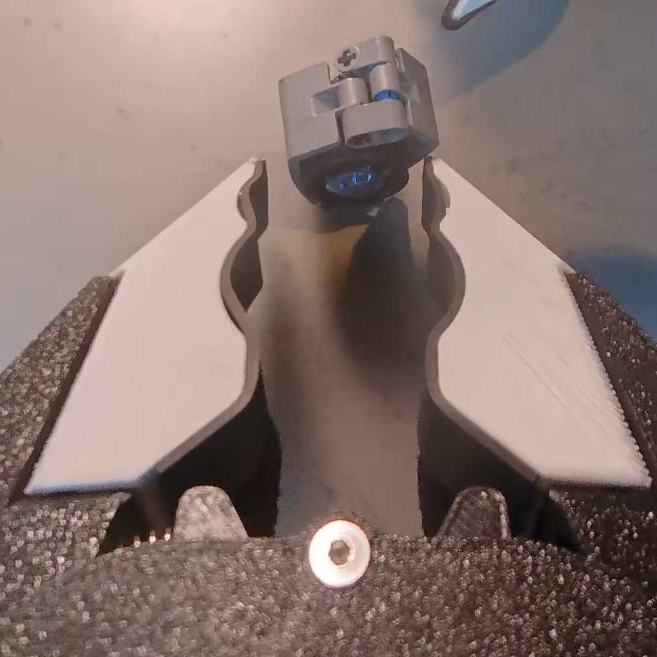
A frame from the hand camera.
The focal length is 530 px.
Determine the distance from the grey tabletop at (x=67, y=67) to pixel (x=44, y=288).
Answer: The distance is about 7.4 cm.
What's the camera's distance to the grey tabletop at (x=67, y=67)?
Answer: About 16.5 cm from the camera.
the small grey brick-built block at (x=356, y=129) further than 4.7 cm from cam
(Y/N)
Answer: Y
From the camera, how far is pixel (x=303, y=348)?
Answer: 16.0 cm from the camera.
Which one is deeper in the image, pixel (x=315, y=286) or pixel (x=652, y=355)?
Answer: Pixel (x=315, y=286), it's more distant.
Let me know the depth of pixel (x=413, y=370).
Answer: Somewhere near 16.1 cm.
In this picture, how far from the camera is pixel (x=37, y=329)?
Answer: Close to 15.7 cm.
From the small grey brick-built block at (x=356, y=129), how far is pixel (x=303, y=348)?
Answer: 6.8 cm or so.
